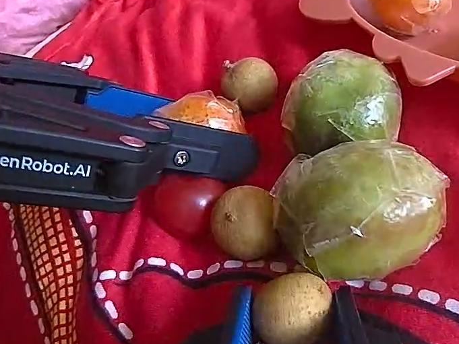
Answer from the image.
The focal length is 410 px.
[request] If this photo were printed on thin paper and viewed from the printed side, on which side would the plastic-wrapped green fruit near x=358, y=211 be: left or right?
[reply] right
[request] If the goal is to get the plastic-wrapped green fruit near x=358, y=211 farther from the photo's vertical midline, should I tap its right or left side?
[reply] left
